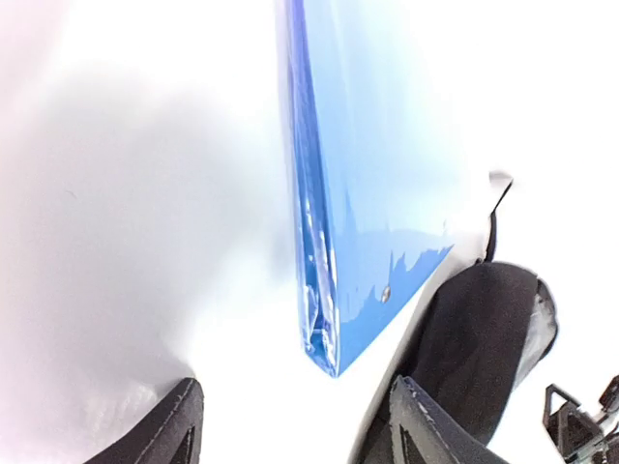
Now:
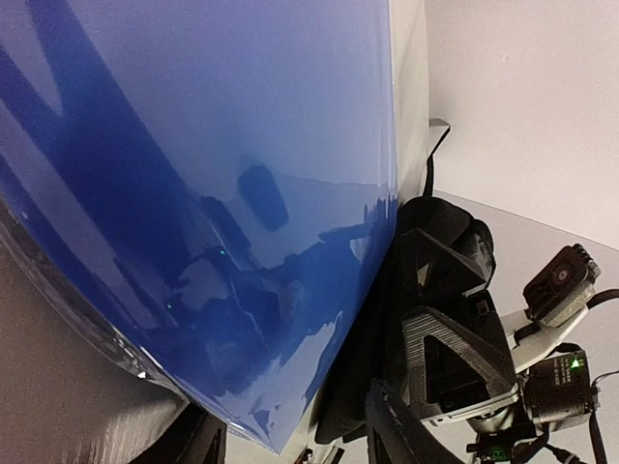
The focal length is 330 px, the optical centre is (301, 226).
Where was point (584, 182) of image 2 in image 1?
out of view
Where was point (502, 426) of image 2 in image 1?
out of view
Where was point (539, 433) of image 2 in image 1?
out of view
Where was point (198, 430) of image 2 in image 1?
on the gripper
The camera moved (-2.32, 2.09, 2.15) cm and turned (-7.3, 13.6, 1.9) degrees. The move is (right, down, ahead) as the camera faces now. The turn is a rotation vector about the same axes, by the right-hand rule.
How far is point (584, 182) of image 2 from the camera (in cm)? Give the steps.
Match in image 1: out of view, so can't triangulate
Depth: about 44.7 cm
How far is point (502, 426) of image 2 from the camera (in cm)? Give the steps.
Match in image 1: out of view, so can't triangulate
Depth: about 21.4 cm
